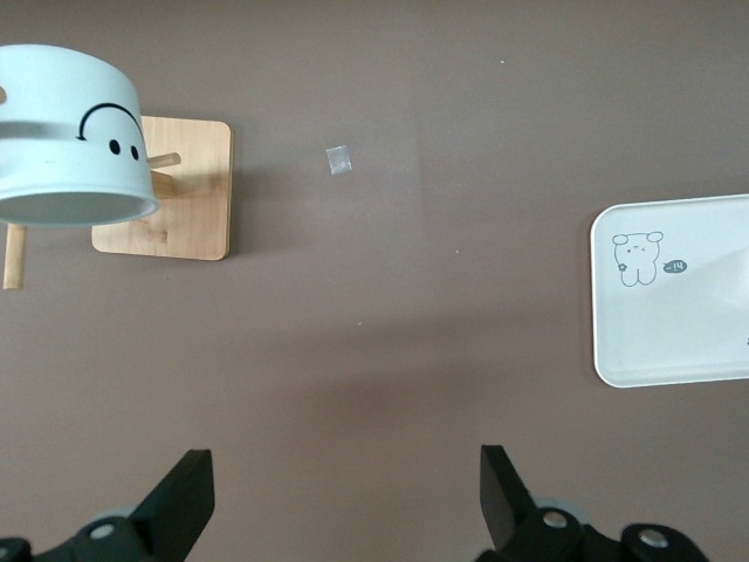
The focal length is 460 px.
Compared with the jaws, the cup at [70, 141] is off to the left.
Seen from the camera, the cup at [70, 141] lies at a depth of 9.9 inches.
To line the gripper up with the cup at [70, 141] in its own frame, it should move 6.4 inches to the left and 5.3 inches up.
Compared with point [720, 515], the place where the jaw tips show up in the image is higher.
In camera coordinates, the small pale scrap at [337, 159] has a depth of 20.7 inches.
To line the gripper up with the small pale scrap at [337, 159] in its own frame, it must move 6.9 inches up.
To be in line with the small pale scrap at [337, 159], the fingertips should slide 1.5 inches to the left.
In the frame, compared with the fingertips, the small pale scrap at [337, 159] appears higher.
